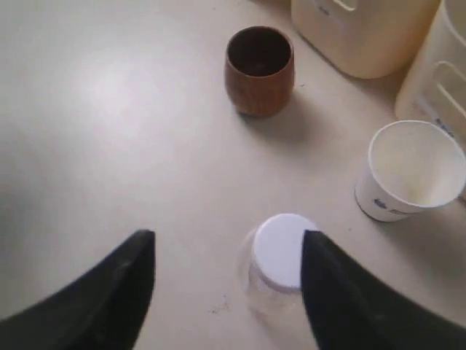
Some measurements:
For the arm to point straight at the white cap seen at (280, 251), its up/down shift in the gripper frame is 40 mm down.
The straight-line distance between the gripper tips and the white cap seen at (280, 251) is 77 mm.
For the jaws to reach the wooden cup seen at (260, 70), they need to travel 35 mm to the right, 25 mm up and 308 mm forward.
